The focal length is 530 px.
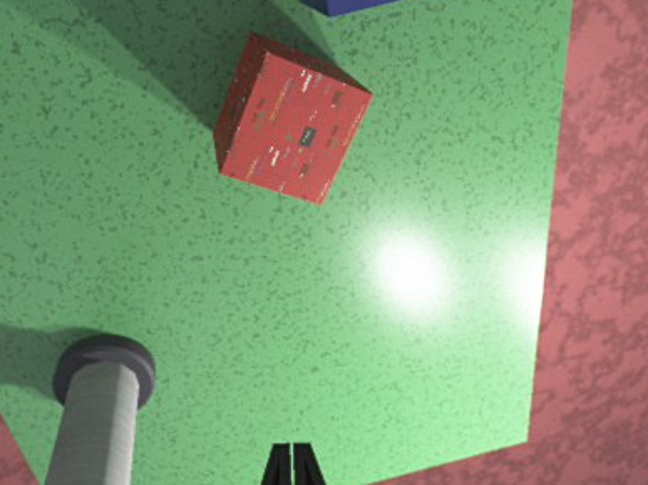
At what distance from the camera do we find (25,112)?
373 mm

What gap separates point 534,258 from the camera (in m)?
0.562

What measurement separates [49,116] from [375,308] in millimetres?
343

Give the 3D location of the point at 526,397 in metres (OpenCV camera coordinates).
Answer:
(0.241, 0.184, 0.671)

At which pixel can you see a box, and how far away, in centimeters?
(287, 119), 33.6 centimeters

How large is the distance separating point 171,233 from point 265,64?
193 millimetres

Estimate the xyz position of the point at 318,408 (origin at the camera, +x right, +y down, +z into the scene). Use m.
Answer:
(-0.008, 0.181, 0.598)

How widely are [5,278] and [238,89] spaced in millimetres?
258

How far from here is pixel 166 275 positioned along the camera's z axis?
46.9cm

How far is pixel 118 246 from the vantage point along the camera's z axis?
0.444 m

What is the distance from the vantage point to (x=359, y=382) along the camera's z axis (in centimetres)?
59.2

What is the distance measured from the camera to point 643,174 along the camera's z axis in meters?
1.348

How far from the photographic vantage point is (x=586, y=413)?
5.852ft

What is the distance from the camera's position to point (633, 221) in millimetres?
1418
